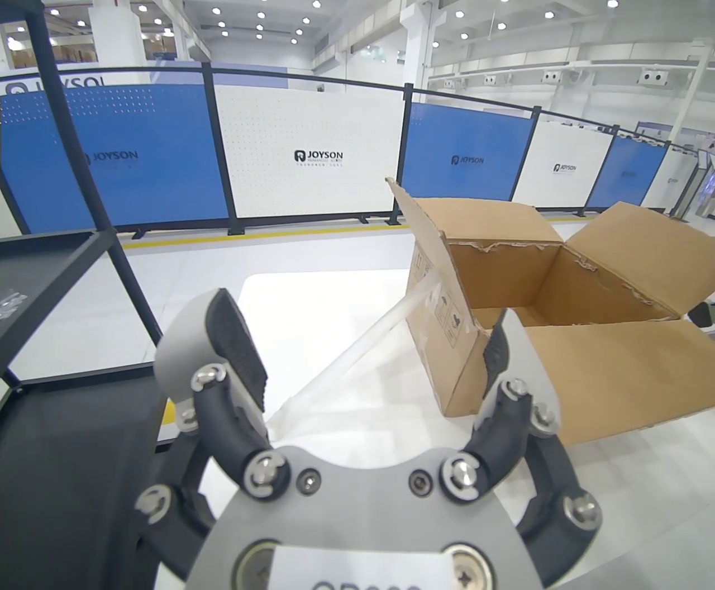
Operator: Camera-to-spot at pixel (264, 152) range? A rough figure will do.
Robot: The camera is 2.0 m from the spot at pixel (264, 152).
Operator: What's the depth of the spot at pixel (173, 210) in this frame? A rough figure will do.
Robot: Close to 2.1 m.
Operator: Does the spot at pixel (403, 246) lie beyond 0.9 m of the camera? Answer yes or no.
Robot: yes
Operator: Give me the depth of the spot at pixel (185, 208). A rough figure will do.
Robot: Its depth is about 2.1 m.
